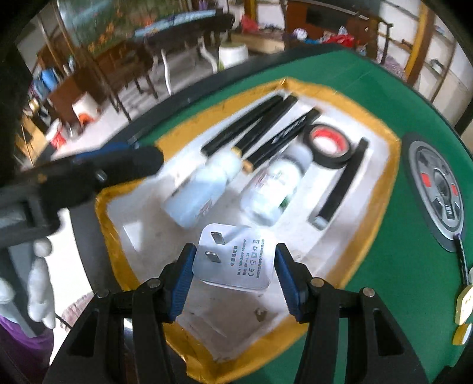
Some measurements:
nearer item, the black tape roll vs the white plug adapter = The white plug adapter
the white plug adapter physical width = 45 mm
